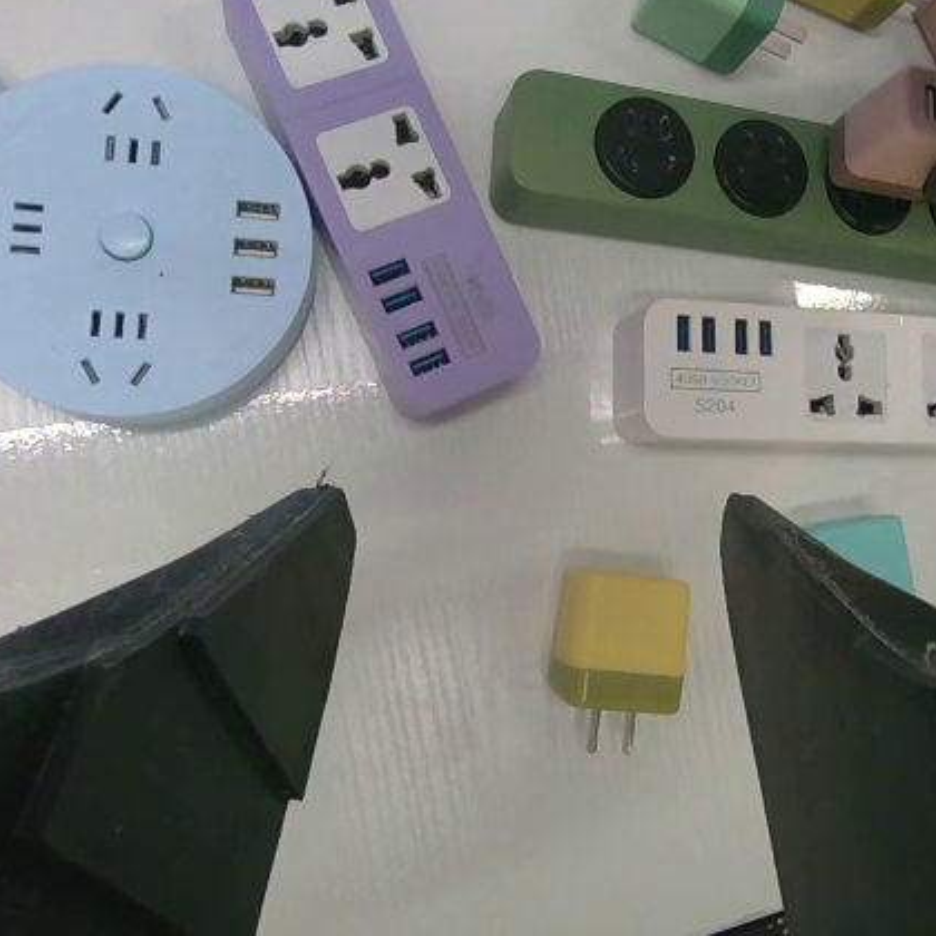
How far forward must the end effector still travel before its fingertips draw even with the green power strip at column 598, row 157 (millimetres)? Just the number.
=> 173
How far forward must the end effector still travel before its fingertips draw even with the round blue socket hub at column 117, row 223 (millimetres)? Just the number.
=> 120
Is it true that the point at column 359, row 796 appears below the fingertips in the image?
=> Yes.
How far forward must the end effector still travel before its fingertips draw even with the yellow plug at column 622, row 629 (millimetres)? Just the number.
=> 44
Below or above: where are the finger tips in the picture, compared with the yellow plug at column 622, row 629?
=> Above.
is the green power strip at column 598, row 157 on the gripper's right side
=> Yes.
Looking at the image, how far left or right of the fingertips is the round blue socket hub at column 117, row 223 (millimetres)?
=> 128 left
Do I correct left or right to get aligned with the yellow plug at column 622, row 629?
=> right
